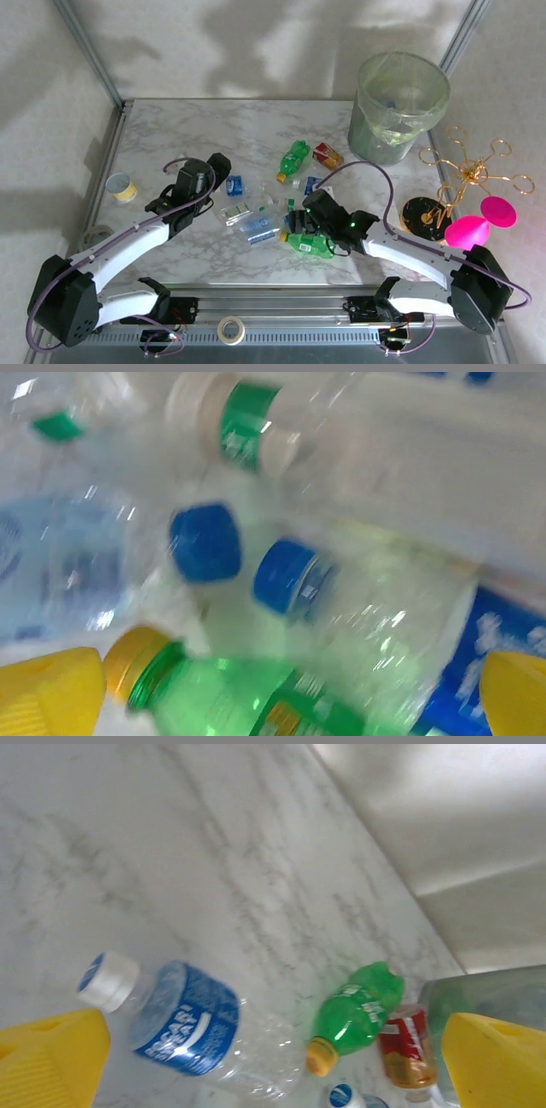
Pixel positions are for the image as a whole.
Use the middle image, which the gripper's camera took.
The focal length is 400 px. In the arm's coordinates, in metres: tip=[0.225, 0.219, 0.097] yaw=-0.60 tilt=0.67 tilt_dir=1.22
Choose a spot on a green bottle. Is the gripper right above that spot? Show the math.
Green bottle: at (270, 717)
Spot straight below the gripper: (321, 647)
Gap right in the image ~ -0.014 m
Gap up in the image ~ -0.020 m
Image right, in the arm's axes = (cos(yaw), sin(yaw)) = (cos(-0.60), sin(-0.60)) = (0.825, -0.565)
Image up, in the arm's axes = (-sin(yaw), cos(yaw)) = (0.565, 0.825)
Move = gap right * image right + gap up * image up = -0.014 * (0.825, -0.565) + (-0.020) * (0.565, 0.825) = (-0.023, -0.009) m
New position = tip + move = (0.225, 0.219) + (-0.023, -0.009) = (0.202, 0.210) m
Distance to move = sqrt((-0.023)**2 + (-0.009)**2) = 0.025 m
Lined up (within 0.02 m)? 0.025 >= 0.02, so no
